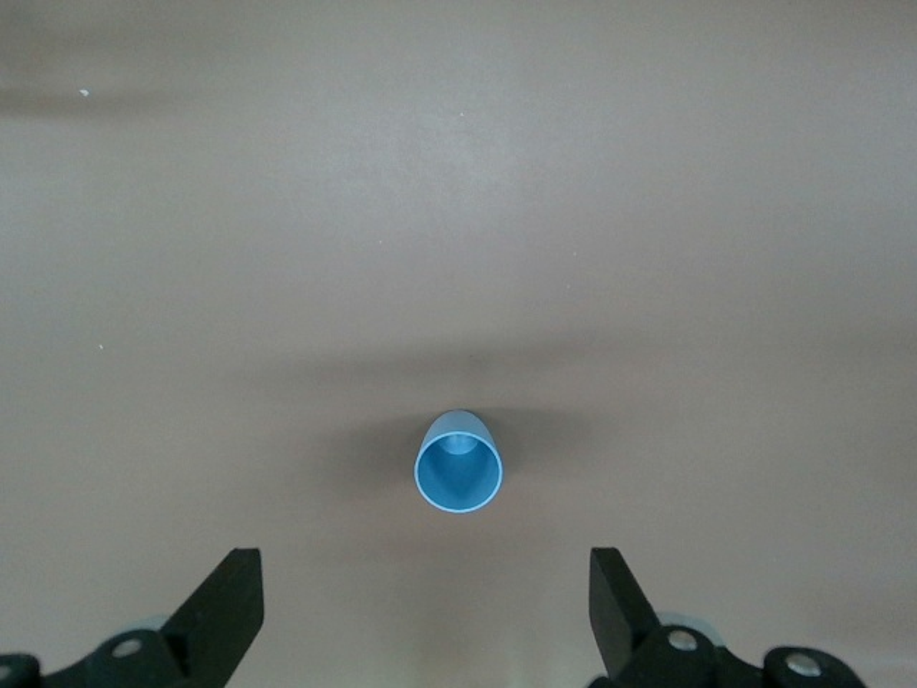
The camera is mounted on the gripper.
**What forward advance puts the fingertips level with the blue cup in cm?**
About 41.4 centimeters.

**Estimate how far the blue cup sits to the left or right of the gripper tips. Report lengths in cm.**
0.7 centimeters right.

